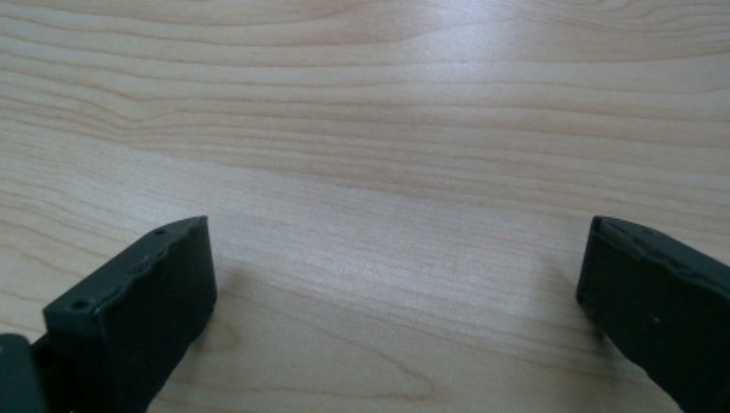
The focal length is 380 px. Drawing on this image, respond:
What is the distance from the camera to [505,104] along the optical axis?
0.415 ft

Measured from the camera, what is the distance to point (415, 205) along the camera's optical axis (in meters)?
0.11

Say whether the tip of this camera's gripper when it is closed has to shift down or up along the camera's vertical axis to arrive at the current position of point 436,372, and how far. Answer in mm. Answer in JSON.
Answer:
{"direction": "down", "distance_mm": 33}

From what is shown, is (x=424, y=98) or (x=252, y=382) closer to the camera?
(x=252, y=382)

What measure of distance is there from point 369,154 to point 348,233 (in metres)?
0.03

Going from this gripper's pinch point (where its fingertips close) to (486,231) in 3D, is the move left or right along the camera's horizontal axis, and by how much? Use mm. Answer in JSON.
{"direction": "right", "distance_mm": 26}

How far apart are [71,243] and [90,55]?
0.249ft

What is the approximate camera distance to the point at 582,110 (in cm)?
12.5

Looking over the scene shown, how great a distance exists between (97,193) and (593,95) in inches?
6.42

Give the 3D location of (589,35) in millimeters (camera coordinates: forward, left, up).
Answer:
(142, -86, 65)

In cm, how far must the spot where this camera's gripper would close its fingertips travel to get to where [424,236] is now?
1.1

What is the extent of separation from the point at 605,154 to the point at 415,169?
61 mm

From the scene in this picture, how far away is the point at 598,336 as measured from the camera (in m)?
0.09

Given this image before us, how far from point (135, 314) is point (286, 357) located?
4.1 cm

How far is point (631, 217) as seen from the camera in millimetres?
108

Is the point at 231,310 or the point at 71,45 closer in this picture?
the point at 231,310

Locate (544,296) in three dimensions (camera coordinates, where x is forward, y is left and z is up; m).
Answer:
(0.098, -0.047, -0.024)

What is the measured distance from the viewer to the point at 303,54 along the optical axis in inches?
5.38

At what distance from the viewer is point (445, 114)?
12.4 cm

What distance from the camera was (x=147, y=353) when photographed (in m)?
0.06

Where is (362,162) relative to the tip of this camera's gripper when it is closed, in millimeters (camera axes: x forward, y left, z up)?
(4, 9, 20)

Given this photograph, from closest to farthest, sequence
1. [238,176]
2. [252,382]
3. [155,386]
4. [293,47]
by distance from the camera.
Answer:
[155,386] → [252,382] → [238,176] → [293,47]

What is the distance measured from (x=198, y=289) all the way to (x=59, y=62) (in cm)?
11.7

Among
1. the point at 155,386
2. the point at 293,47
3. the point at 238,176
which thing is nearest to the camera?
the point at 155,386

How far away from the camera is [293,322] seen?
94 millimetres

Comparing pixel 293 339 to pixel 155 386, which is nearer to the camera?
pixel 155 386

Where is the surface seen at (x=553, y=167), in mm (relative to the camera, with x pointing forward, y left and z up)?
(115, -59, 12)
